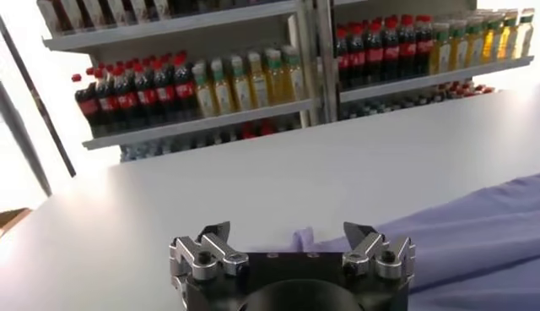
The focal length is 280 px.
Which is the more distant of point <422, 155> and point <131, 126>?
Answer: Point <131, 126>
Which is the more distant of point <430, 31> and point <516, 153>?
Answer: Point <430, 31>
Which is the more distant of point <8, 125> and point <169, 41>?
Answer: Point <8, 125>
i need the depth for point <539, 214>
Answer: Roughly 27.2 centimetres
Not the pixel distance, the real one: how far is point <516, 153> from point <131, 126>?
Answer: Roughly 111.9 centimetres
Please determine how far apart point <539, 214> and point <8, 125> are.
Answer: Roughly 220.5 centimetres
Point <169, 41> is how far from point <422, 155>?
Answer: Roughly 121.2 centimetres
